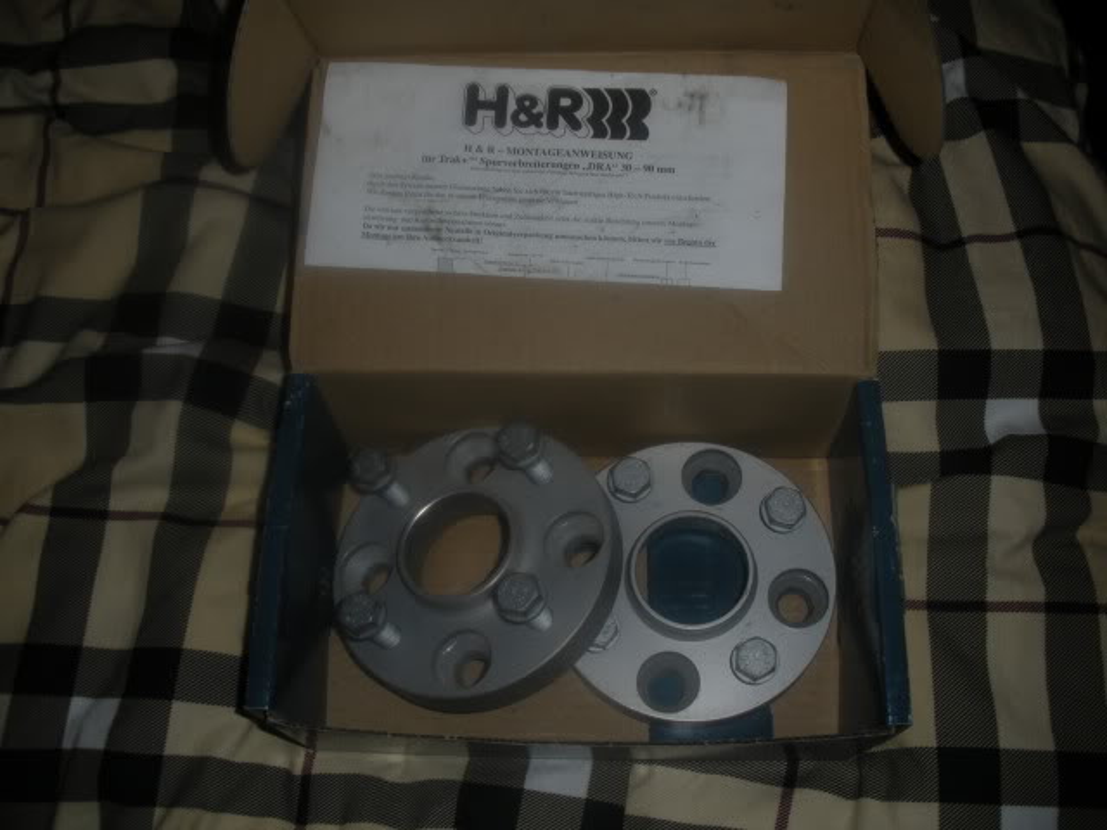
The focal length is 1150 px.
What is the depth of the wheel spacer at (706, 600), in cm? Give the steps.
Edges: (699, 442), (699, 724)
True size ≈ 12.8 cm
Size in pixels = 724 - 442 = 282 px
Depth = focal length * true size / size in pixels = 1150 * 12.8 / 282 = 52.2 cm
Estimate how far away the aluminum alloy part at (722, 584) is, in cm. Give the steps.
Edges: (698, 442), (698, 724)
True size ≈ 12.8 cm
Size in pixels = 724 - 442 = 282 px
Depth = focal length * true size / size in pixels = 1150 * 12.8 / 282 = 52.2 cm
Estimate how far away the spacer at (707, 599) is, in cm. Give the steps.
Edges: (698, 442), (698, 724)
True size ≈ 12.8 cm
Size in pixels = 724 - 442 = 282 px
Depth = focal length * true size / size in pixels = 1150 * 12.8 / 282 = 52.2 cm
